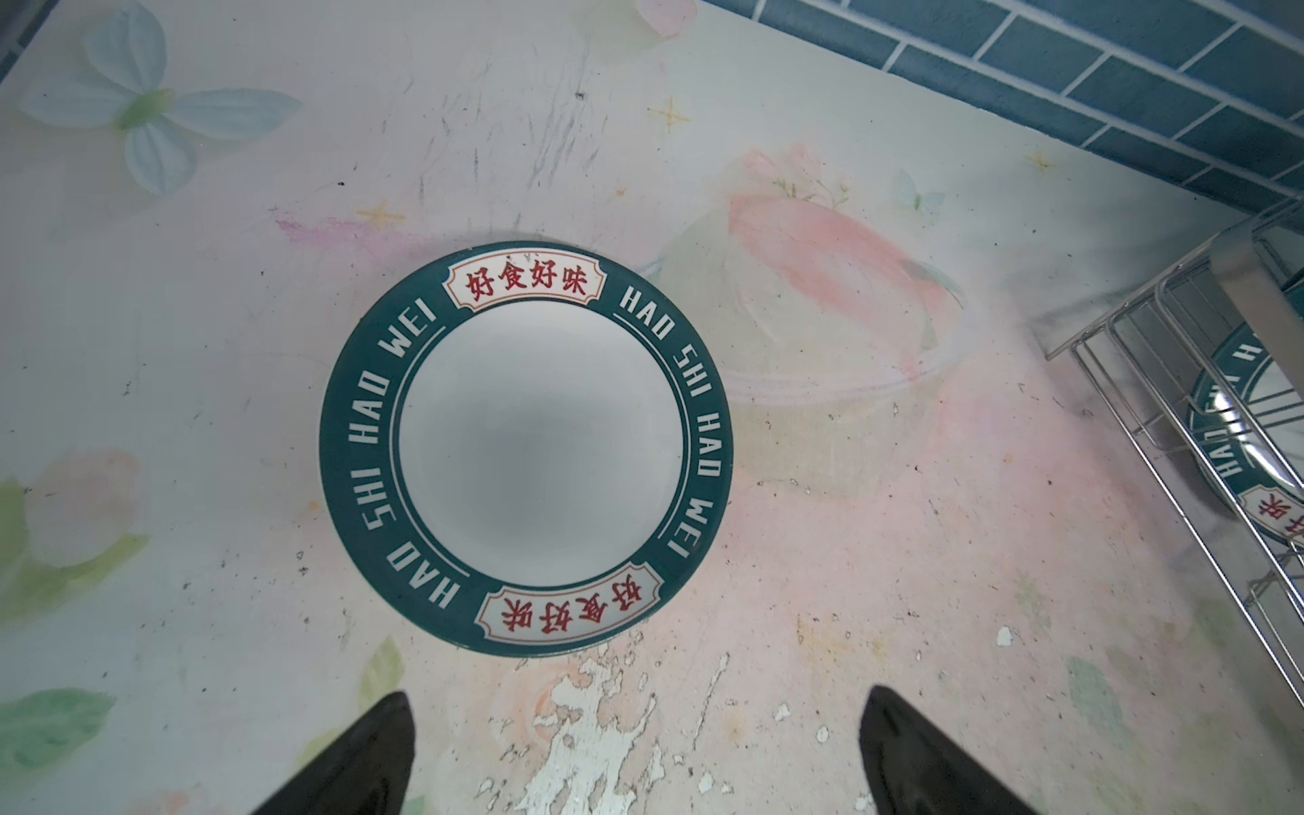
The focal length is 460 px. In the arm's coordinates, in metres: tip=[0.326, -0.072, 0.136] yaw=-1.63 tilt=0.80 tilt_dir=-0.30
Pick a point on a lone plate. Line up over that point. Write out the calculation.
Lone plate: pixel (526, 452)
Going straight down, the gripper lands at: (573, 656)
Error right in the image ≈ -0.023 m
Error up in the image ≈ 0.087 m
Image right, in the arm's axes = (cos(yaw), sin(yaw)) = (cos(-1.63), sin(-1.63)) = (-0.059, -0.998)
Image up, in the arm's axes = (-sin(yaw), cos(yaw)) = (0.998, -0.059)
Move = error right · image right + error up · image up = -0.023 · (-0.059, -0.998) + 0.087 · (0.998, -0.059) = (0.088, 0.018) m
New position = tip + move = (0.326, -0.072) + (0.088, 0.018) = (0.414, -0.054) m
Length of the move = √(0.088² + 0.018²) = 0.090 m
Lined up before the move (within 0.02 m)? 0.090 ≥ 0.02, so no
